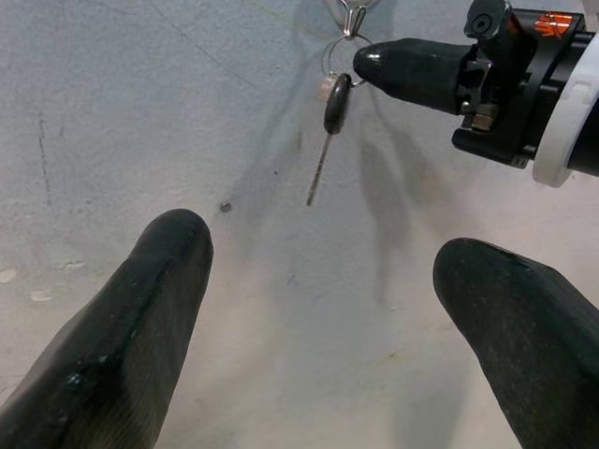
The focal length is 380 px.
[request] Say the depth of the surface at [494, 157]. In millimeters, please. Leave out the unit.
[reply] 173
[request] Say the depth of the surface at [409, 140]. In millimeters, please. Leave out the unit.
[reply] 274
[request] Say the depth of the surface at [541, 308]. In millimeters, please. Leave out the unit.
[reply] 67
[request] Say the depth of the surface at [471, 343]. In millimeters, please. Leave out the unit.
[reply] 91
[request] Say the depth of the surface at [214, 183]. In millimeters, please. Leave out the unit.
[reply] 251
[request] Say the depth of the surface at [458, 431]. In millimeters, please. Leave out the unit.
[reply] 464
